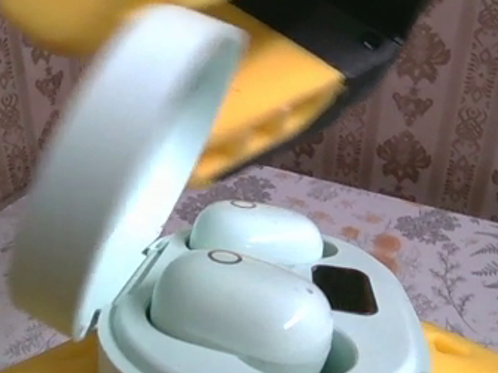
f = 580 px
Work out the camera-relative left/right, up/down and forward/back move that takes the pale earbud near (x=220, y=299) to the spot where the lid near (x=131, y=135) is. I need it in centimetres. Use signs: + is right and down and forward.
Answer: [-0.8, -1.7, -0.7]
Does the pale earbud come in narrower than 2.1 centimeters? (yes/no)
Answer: yes
